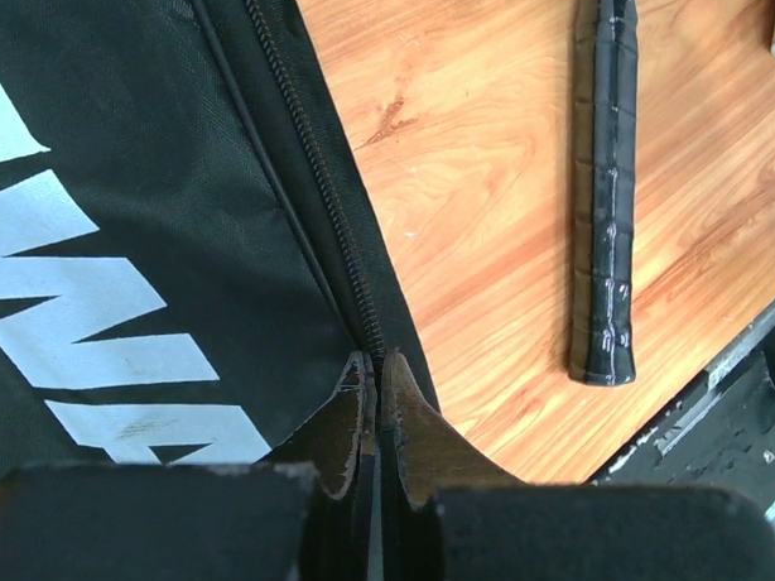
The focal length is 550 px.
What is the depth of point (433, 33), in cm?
21.1
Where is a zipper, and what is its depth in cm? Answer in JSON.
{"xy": [331, 200], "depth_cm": 18.5}
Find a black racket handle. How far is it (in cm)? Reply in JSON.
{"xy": [606, 28], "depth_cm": 23.0}
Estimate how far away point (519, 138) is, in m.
0.235
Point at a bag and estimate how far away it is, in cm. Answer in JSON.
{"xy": [119, 288], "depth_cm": 16.8}
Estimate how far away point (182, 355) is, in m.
0.179
